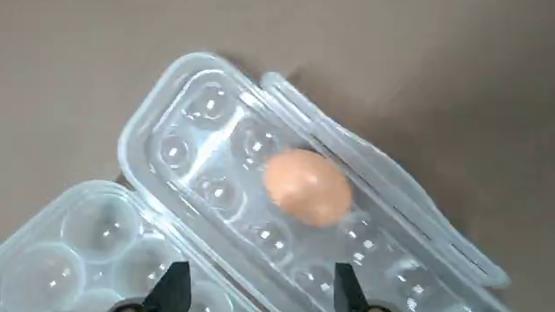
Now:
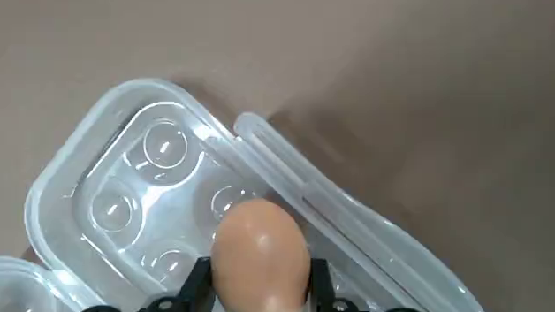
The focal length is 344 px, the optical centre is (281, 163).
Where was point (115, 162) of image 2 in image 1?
[176, 114]
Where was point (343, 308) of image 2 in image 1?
on the gripper
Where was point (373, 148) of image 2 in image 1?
[364, 99]
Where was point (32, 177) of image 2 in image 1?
[117, 128]
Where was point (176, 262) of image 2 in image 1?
[222, 190]
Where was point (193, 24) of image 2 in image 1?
[231, 11]
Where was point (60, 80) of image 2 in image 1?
[136, 57]
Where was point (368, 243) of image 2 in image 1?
[358, 164]
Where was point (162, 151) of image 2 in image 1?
[209, 106]
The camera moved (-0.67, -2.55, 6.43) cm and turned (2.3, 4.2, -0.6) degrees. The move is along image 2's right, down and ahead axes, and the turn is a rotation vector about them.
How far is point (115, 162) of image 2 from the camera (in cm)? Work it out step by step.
Same point in image 1: (176, 114)
Lens distortion: small
With the camera's turn undone = (176, 114) rotated by (-2.3, -4.2, 0.6) degrees = (149, 126)
Shift in y = 126 - 162 = -36 px
Pixels from centre = 126 - 163 = -37 px
Depth = (focal length * move down - pixels from centre * move ahead) / shift = (344 * (-2.55) - (-37) * 6.43) / (-36) = (-877.2 - (-237.91)) / (-36) = -639.29 / (-36) = 17.8 cm
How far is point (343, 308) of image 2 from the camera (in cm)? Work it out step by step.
Same point in image 1: it moves with the camera, so can't triangulate
Estimated depth: about 10.4 cm
